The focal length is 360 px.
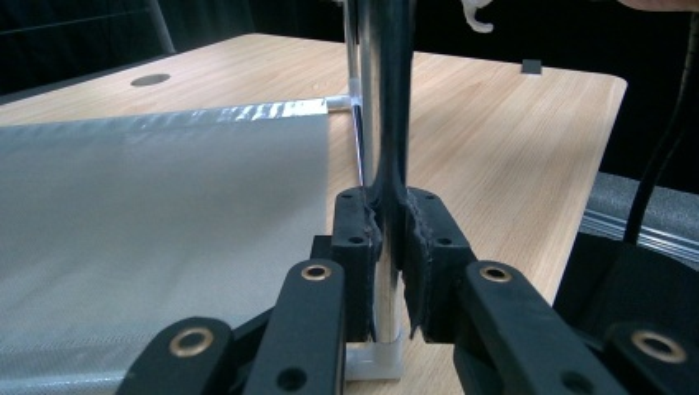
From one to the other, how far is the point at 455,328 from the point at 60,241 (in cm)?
25.1

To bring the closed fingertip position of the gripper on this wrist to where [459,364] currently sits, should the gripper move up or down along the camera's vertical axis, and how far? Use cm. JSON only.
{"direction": "down", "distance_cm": 2.8}

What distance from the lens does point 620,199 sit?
3.656 ft

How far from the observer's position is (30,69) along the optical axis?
56.58 inches

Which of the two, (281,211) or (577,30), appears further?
(577,30)

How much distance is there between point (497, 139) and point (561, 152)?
0.05 meters

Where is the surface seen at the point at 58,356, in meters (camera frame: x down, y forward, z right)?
(0.071, 0.158, -0.130)

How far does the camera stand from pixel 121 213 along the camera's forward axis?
242mm

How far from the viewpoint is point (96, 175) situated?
0.29m

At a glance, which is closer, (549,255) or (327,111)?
(549,255)

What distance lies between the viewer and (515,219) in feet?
0.69

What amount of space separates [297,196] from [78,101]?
366mm

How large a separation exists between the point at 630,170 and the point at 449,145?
886 millimetres

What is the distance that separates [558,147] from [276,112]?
252 mm

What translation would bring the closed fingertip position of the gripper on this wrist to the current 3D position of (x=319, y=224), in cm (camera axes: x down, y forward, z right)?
(0.9, 10.5, -2.8)

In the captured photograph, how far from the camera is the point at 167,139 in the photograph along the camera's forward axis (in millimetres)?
331

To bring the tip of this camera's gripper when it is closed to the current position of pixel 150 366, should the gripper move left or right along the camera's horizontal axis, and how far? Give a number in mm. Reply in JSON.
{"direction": "left", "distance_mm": 38}

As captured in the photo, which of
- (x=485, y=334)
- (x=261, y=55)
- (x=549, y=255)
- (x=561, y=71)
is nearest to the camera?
(x=485, y=334)

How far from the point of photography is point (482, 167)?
0.26m

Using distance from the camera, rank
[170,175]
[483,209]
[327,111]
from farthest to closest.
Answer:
[327,111] → [170,175] → [483,209]

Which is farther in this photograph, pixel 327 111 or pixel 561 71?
pixel 561 71

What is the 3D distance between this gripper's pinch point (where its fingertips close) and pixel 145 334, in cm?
12.8

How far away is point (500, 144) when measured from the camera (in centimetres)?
28.2

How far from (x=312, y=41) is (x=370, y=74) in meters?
0.56

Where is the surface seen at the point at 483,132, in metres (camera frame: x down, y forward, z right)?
(-0.055, 0.299, 0.112)

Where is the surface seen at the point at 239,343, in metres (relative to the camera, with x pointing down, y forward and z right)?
(0.026, 0.064, -0.020)

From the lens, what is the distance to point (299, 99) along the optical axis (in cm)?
37.8
